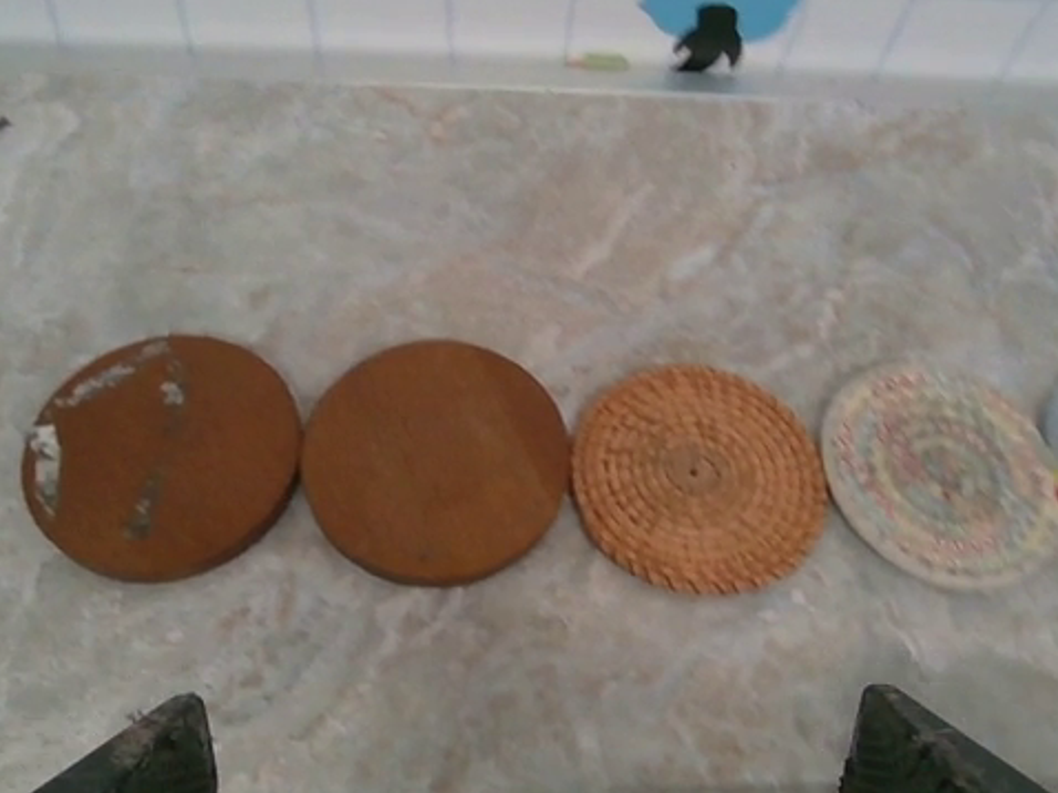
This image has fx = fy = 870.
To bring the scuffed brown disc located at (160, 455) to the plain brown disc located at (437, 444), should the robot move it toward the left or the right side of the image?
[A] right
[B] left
[A] right
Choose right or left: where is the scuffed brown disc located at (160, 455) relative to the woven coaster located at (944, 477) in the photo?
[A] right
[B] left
[B] left
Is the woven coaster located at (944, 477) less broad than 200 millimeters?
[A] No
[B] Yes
[B] Yes
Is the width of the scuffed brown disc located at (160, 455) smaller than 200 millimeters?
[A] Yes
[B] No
[A] Yes
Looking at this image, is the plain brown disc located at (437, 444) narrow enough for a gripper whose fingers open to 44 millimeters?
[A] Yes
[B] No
[B] No
